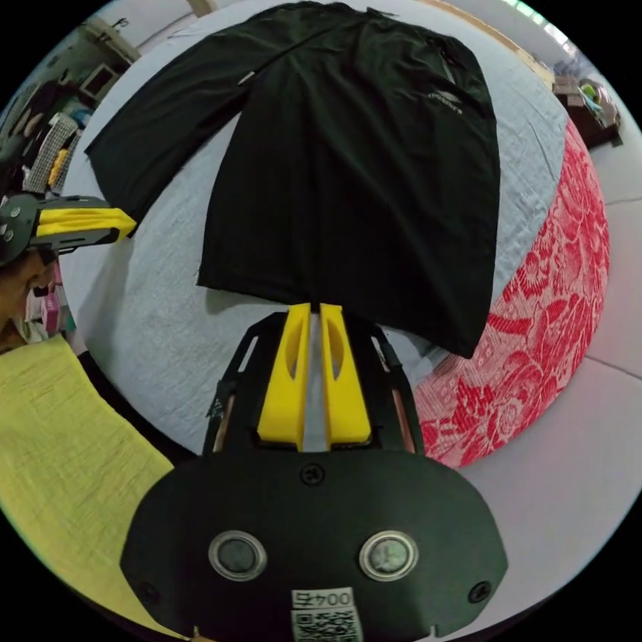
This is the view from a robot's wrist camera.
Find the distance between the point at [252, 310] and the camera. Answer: It's about 11.5 in away.
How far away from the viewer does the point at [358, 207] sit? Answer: It's about 10.0 in away.
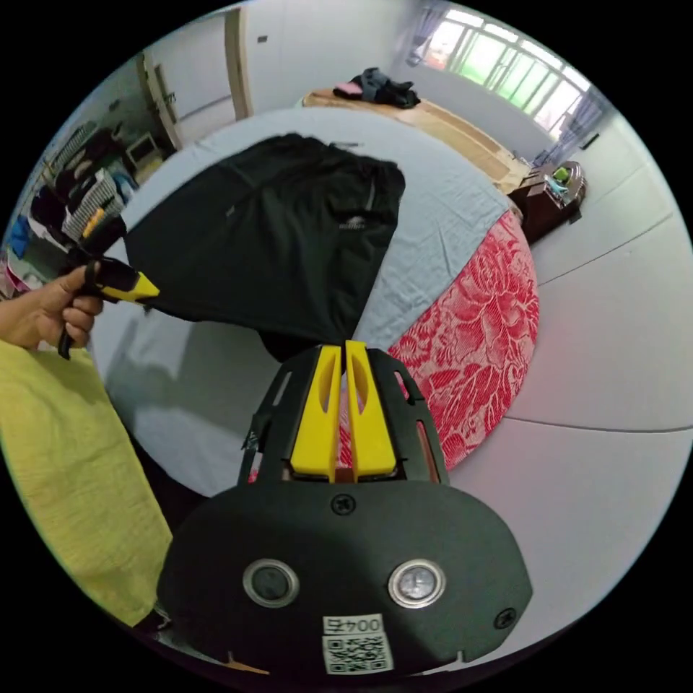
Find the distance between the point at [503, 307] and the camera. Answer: It's about 22.2 in away.
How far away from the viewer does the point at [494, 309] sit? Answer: It's about 22.0 in away.
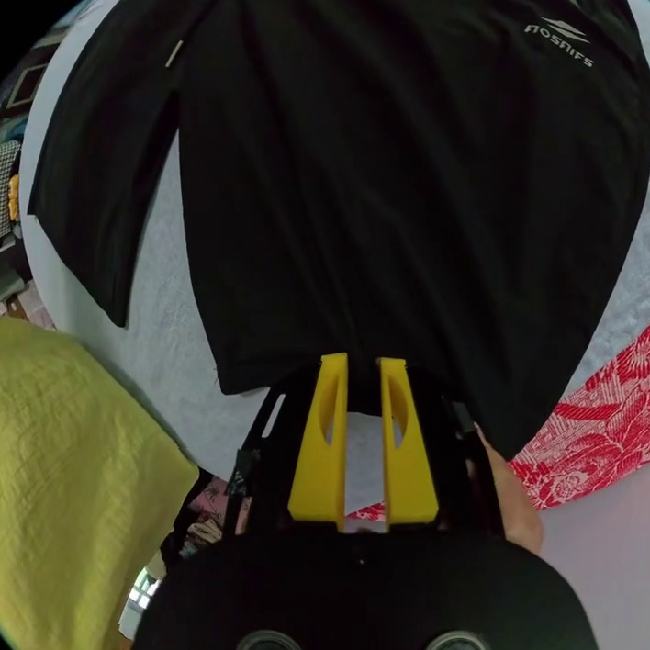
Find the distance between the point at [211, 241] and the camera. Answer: It's about 9.6 in away.
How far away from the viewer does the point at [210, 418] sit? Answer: It's about 15.3 in away.
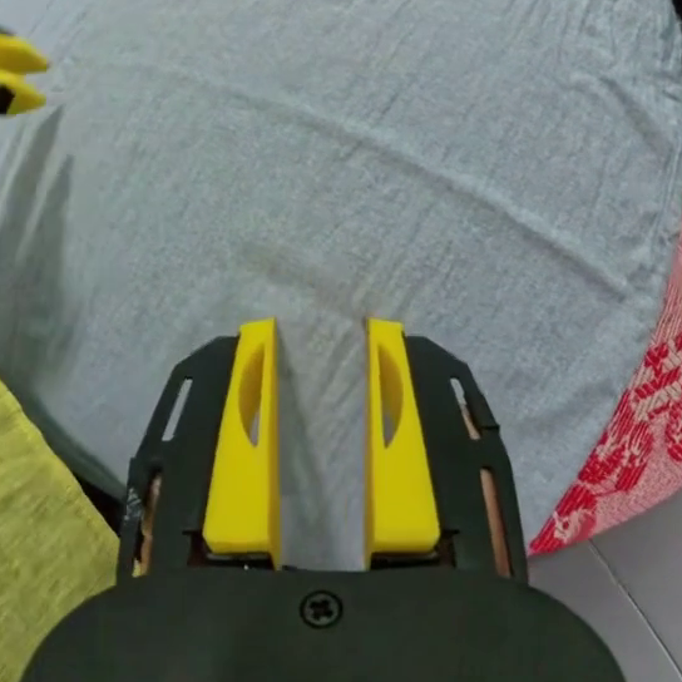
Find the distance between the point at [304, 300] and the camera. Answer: It's about 12.1 in away.
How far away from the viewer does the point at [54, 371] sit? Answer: It's about 14.0 in away.
